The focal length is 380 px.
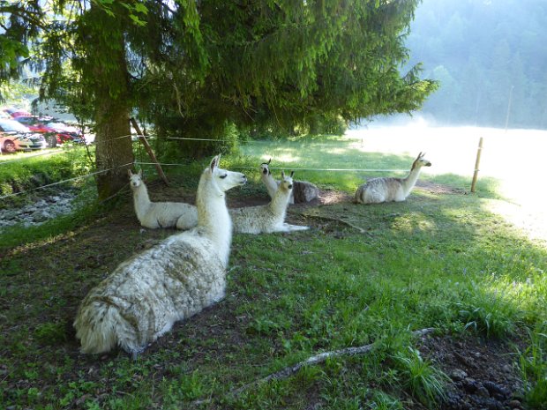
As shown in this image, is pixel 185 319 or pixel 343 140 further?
pixel 343 140

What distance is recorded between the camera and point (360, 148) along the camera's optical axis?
24625 millimetres

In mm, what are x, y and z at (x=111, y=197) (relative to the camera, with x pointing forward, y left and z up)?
(8180, 3497, 172)

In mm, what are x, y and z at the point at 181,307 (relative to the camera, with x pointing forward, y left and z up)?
(3680, 896, -995)

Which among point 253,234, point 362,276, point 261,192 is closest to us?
point 362,276

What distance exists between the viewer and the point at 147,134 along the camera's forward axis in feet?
36.2

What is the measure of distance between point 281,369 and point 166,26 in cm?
564

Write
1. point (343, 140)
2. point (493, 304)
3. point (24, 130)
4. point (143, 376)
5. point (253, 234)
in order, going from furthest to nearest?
point (343, 140), point (24, 130), point (253, 234), point (493, 304), point (143, 376)

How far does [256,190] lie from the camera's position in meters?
10.5

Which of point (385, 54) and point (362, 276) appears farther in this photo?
point (385, 54)

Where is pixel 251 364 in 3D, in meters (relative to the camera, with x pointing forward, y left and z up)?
(2.95, 0.17, -1.24)

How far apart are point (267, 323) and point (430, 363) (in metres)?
1.39

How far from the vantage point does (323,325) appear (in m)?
3.43

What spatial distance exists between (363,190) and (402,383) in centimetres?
704

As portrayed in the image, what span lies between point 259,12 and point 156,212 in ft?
12.9

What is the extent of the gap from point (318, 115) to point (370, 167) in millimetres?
7475

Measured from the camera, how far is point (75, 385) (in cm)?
270

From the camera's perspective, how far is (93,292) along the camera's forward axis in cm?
342

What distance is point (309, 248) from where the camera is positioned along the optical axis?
6.06 metres

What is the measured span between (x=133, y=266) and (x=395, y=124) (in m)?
41.4

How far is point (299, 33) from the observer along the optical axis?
206 inches

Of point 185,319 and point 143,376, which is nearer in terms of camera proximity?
point 143,376

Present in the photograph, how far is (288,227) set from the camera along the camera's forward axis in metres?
7.30
